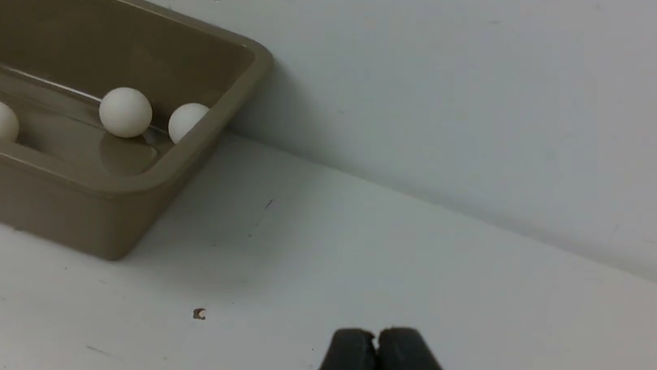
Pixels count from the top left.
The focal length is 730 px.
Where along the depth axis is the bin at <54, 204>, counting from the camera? I'd estimate 458 mm.
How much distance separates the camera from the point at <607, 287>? That's 577 mm.
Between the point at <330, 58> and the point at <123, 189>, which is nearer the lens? I'd say the point at <123, 189>.
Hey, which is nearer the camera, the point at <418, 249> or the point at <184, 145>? I'd say the point at <184, 145>.
